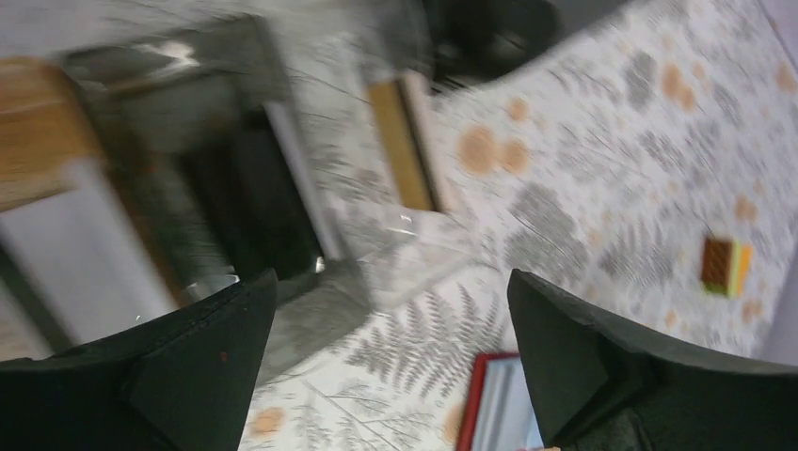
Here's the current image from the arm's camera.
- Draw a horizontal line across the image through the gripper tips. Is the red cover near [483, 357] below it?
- Yes.
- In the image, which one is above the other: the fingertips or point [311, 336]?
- The fingertips appear above point [311, 336] in the image.
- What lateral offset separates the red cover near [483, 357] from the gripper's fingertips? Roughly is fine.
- Should be 7 cm right.
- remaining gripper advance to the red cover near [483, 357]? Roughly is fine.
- Around 6 cm forward.
